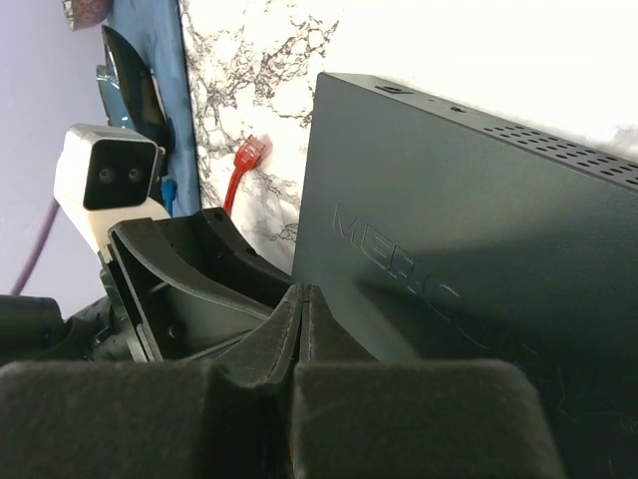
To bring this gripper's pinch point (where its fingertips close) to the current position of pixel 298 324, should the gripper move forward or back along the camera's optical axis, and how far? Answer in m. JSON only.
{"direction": "back", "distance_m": 0.046}

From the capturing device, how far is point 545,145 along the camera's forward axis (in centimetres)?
9.5

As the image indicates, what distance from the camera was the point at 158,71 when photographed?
0.38 metres

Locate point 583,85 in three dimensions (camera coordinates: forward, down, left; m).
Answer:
(0.099, -0.040, -0.067)

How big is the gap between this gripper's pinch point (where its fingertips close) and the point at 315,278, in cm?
3.2

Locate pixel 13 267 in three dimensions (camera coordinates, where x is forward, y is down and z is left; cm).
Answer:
(57.6, 3.9, 45.9)

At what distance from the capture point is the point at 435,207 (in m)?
0.12

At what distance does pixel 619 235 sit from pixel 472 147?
39 mm

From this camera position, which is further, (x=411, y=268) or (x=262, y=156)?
(x=262, y=156)

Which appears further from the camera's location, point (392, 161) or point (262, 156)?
point (262, 156)

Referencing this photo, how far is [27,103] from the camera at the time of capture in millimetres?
523

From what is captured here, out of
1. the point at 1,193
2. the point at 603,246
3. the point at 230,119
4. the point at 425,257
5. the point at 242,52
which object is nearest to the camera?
the point at 603,246

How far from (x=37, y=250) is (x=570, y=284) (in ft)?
2.29

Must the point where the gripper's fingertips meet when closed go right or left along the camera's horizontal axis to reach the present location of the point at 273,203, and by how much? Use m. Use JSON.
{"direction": "left", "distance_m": 0.025}

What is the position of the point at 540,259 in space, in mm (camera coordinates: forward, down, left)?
(91, 4, -51)

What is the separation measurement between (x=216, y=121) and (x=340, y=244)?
0.20 meters

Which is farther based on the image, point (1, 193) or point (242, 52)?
point (1, 193)

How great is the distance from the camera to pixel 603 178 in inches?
3.10

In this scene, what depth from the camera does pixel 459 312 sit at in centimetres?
11.5

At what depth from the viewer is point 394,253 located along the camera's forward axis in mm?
133

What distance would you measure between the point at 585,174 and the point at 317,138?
9.9cm

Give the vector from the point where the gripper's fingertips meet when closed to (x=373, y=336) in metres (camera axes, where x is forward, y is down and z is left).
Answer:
(0.003, 0.017, -0.026)

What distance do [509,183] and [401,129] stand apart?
39mm

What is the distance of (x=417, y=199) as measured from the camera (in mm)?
120

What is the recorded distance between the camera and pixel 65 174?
0.21m

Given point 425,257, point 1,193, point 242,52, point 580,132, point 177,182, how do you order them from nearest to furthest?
point 580,132
point 425,257
point 242,52
point 177,182
point 1,193

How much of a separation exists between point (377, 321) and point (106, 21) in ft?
1.83
